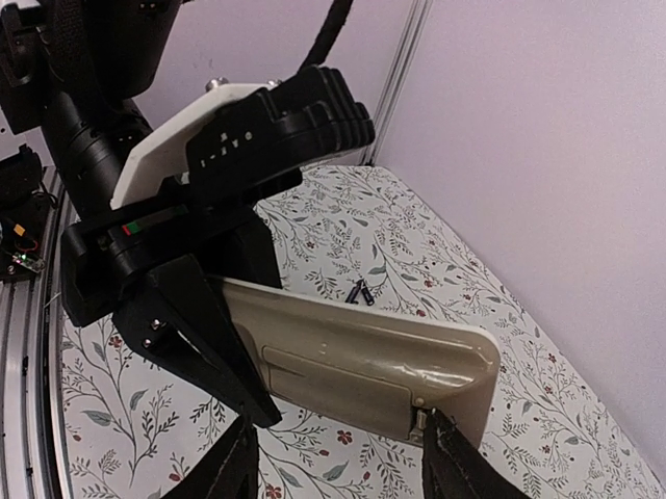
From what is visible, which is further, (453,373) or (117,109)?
(117,109)

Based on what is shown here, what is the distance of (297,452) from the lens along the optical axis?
30.6 cm

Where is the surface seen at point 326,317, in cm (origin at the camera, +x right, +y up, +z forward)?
(-0.2, -2.2, 11.2)

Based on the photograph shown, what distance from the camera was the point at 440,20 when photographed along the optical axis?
66.3 centimetres

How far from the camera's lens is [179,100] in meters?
0.604

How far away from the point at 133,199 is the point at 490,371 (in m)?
0.133

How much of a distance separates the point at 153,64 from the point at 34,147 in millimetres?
630

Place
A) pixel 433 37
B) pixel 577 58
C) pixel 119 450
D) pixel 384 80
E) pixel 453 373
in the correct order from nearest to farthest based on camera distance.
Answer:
pixel 453 373, pixel 119 450, pixel 577 58, pixel 433 37, pixel 384 80

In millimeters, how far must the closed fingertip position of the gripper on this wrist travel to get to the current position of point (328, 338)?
29

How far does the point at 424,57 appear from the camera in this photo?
2.387 feet

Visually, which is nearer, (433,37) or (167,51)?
(167,51)

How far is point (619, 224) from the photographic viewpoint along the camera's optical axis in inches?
16.90

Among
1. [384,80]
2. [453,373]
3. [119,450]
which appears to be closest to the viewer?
[453,373]

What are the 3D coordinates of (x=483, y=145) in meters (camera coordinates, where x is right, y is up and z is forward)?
(0.294, 0.202, 0.639)

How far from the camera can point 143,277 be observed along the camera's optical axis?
0.111 m

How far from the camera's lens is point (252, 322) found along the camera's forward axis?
0.125 m

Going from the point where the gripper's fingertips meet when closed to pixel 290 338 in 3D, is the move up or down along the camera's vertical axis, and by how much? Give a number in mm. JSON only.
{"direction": "up", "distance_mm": 22}

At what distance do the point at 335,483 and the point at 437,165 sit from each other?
65.6 cm

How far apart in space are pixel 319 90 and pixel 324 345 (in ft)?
0.246

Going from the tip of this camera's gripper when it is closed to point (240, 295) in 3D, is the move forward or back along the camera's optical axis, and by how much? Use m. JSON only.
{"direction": "forward", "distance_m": 0.036}

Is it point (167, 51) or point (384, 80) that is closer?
point (167, 51)

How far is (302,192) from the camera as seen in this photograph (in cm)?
68.5

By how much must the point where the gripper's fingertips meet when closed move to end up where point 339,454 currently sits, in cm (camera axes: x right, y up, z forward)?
(0.4, -15.6, 22.2)

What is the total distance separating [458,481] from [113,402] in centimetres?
34.9

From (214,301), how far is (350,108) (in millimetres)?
83

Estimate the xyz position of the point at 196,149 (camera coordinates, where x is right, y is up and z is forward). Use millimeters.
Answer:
(-40, 29, 96)

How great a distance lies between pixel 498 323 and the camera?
533 mm
